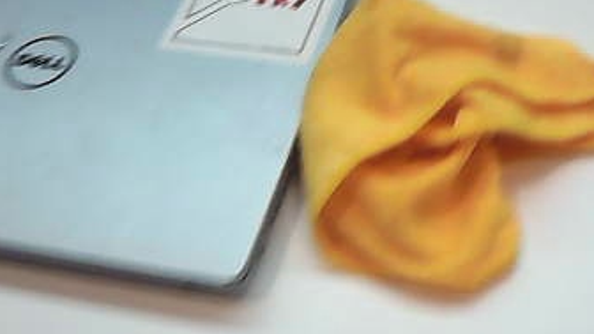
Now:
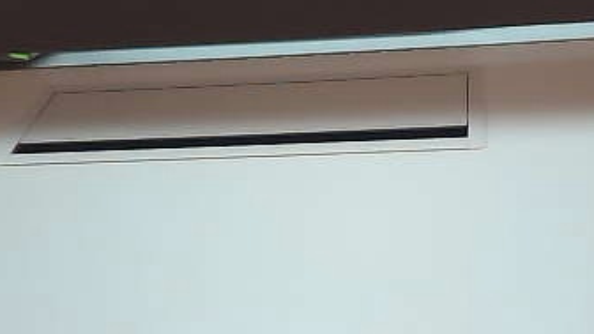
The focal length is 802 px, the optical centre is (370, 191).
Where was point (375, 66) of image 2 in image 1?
out of view
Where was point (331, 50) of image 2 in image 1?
out of view
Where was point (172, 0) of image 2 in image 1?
out of view
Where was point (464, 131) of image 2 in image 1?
out of view
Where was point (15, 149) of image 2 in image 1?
out of view
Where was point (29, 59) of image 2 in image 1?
out of view
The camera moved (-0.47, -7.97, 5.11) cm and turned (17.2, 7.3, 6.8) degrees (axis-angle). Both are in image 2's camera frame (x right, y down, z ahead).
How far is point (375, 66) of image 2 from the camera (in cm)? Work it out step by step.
In image 1: out of view, so can't triangulate
Depth ≈ 71.2 cm
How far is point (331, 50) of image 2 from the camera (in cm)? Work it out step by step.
In image 1: out of view, so can't triangulate
Depth ≈ 74.3 cm
